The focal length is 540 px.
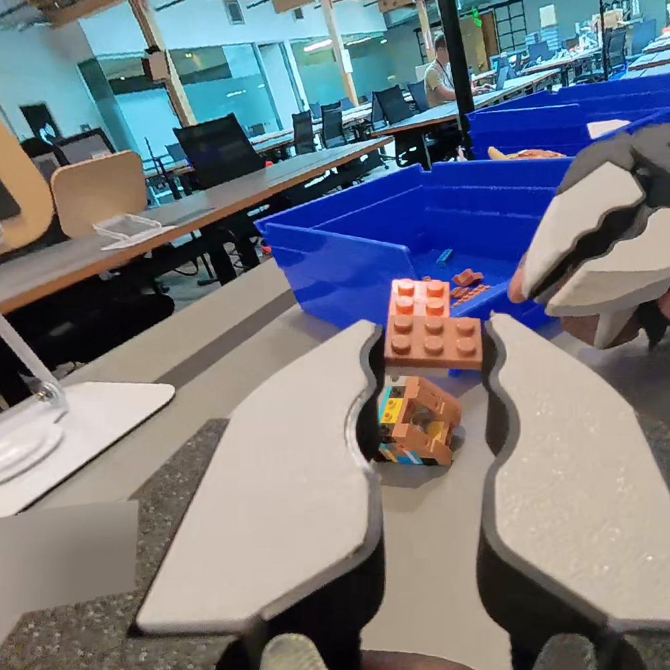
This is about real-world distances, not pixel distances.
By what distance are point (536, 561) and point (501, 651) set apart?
0.156 m

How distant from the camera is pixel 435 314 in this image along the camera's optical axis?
0.141 m

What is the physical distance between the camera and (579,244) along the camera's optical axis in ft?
0.707

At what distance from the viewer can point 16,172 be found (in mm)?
544

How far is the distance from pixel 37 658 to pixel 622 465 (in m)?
0.079

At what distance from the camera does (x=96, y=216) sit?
2.075 meters

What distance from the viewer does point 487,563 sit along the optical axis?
0.228 ft

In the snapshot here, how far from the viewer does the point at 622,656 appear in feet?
0.180

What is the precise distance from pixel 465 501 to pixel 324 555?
0.213 meters

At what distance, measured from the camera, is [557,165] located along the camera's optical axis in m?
0.451

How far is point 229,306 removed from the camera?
2.331ft

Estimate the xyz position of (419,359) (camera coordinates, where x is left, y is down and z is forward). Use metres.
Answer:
(-0.022, 0.006, 0.130)

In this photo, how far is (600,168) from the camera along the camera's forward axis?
24.6 centimetres

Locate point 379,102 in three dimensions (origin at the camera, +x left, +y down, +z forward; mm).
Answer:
(-481, -2084, 4984)

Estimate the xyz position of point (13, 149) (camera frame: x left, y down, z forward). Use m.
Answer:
(0.270, -0.160, 0.547)
